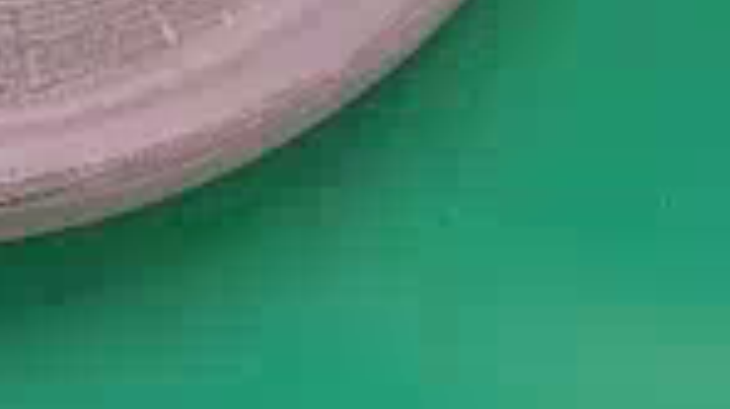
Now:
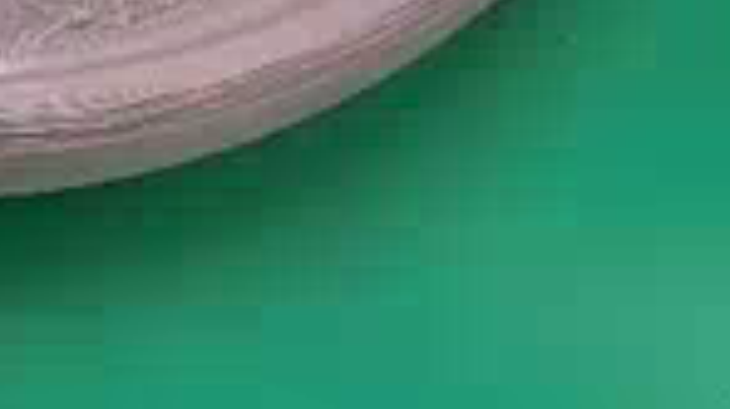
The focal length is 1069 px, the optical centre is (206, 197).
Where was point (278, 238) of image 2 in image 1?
[182, 289]
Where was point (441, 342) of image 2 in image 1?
[332, 387]
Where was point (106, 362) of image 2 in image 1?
[16, 402]
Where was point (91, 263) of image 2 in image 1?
[4, 310]
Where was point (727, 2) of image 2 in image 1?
[611, 73]
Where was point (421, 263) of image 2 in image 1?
[316, 314]
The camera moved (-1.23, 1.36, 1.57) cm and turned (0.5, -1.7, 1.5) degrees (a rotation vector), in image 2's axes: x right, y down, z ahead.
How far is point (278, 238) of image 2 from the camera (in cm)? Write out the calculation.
In image 1: (182, 289)
Lens distortion: small
With the camera's turn undone = (182, 289) rotated by (-0.5, 1.7, -1.5) degrees = (216, 299)
Parallax in x = 216 − 278 = -62 px
Pixels from centre = 216 − 206 = 10 px
Depth = (focal length × move right − pixels from centre × move ahead) / parallax = (1069 × (-1.23) − 10 × 1.57) / (-62) = (-1314.87 − 15.7) / (-62) = -1330.57 / (-62) = 21.5 cm
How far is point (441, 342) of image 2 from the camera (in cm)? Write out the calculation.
In image 1: (332, 387)
Lens distortion: small
With the camera's turn undone = (332, 387) rotated by (-0.5, 1.7, -1.5) degrees = (370, 394)
Parallax in x = 370 − 441 = -71 px
Pixels from centre = 370 − 206 = 164 px
Depth = (focal length × move right − pixels from centre × move ahead) / parallax = (1069 × (-1.23) − 164 × 1.57) / (-71) = (-1314.87 − 257.48) / (-71) = -1572.35 / (-71) = 22.1 cm
